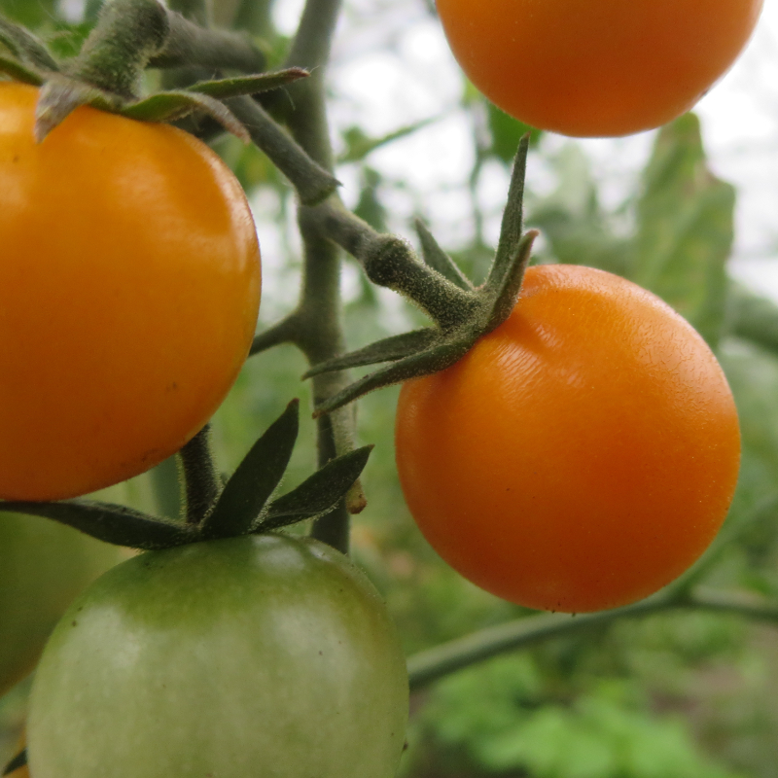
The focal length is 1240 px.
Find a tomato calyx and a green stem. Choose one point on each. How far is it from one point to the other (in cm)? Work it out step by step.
Tomato calyx: pixel (430, 295), depth: about 10.6 cm
Green stem: pixel (396, 265), depth: about 10.5 cm
Gap in the image plane: about 0.4 cm
Depth gap = 10.6 - 10.5 = 0.1 cm
Straight-line distance = sqrt(gap in the image plane^2 + depth gap^2) = sqrt(0.4^2 + 0.1^2) = 0.4 cm
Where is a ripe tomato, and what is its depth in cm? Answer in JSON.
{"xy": [574, 445], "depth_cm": 9.9}
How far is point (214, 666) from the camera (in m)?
0.09
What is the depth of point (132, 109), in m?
0.09
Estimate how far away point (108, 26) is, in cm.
9.5
